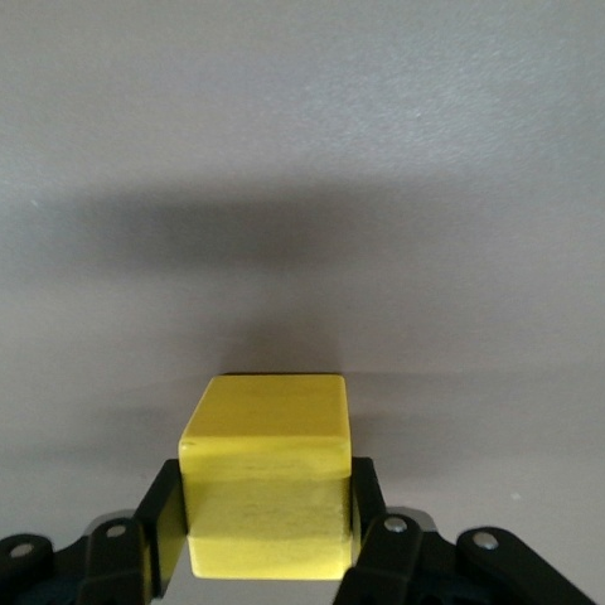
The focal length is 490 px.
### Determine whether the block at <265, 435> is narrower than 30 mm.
no

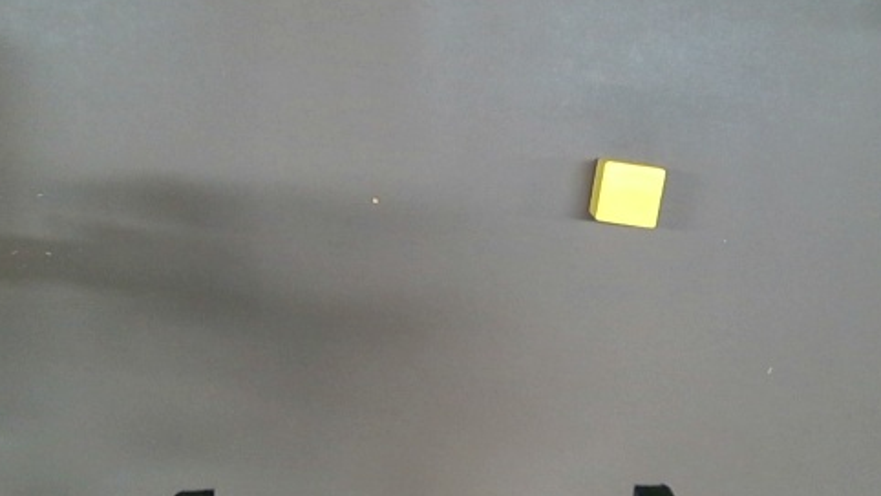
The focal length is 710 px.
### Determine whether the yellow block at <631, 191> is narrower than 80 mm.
yes

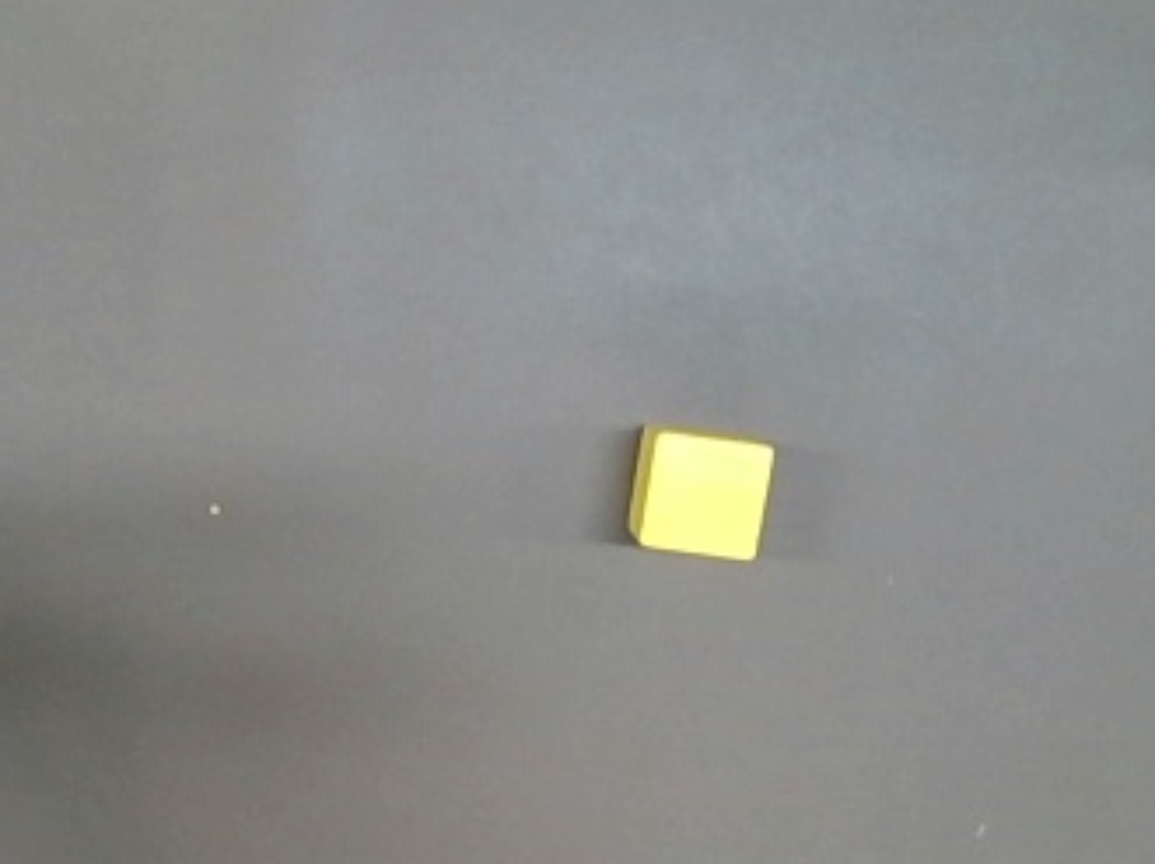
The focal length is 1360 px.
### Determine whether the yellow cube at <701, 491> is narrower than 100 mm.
yes

